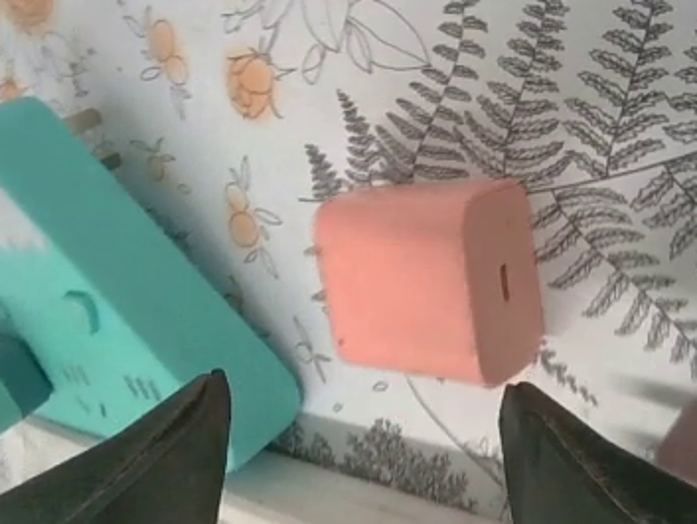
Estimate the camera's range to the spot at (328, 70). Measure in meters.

0.198 m

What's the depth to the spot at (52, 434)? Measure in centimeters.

30.6 cm

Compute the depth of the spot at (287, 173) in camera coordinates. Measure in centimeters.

21.9 cm

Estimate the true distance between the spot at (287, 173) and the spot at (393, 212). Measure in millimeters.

62 mm

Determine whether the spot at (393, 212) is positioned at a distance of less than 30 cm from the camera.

Yes

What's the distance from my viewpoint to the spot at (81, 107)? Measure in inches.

10.9 in

